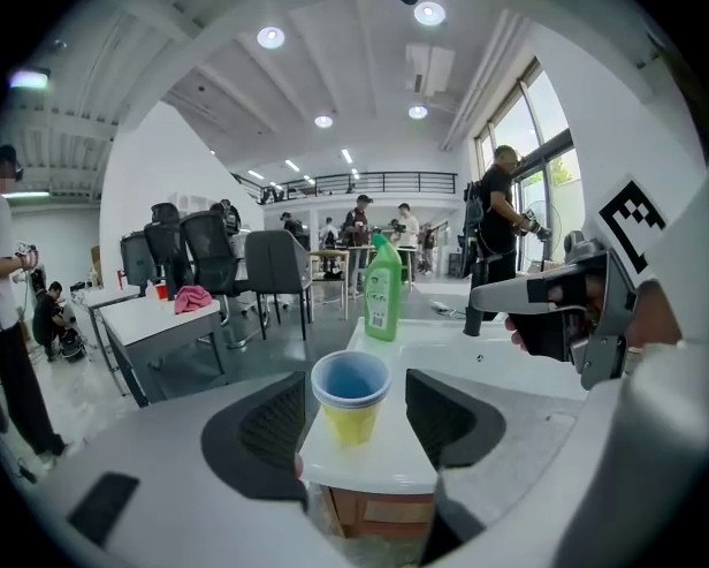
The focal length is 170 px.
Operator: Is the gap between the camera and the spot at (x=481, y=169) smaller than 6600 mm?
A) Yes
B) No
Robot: A) Yes
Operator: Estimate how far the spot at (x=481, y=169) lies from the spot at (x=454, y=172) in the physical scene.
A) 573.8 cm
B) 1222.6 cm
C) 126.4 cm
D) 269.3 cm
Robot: C) 126.4 cm
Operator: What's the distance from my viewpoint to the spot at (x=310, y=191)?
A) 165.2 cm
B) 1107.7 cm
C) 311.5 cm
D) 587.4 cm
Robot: D) 587.4 cm
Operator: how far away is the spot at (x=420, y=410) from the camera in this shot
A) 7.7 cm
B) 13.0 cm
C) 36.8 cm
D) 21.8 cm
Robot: A) 7.7 cm
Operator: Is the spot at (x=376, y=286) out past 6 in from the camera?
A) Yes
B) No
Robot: A) Yes
